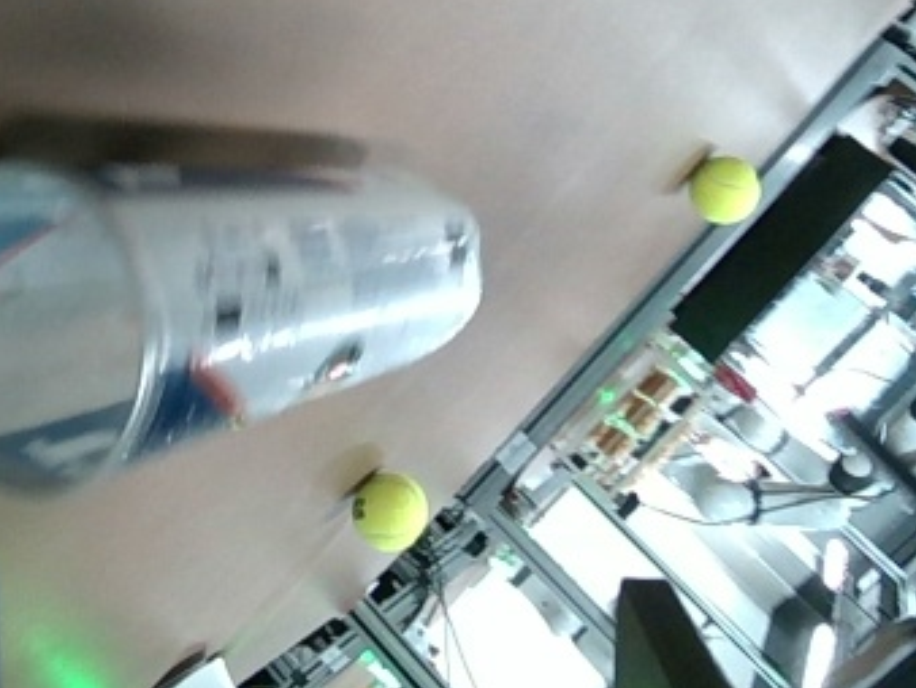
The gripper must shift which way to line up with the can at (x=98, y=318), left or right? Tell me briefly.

Left, that's it.

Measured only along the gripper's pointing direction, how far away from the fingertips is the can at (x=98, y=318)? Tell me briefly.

Around 0.074 metres forward.

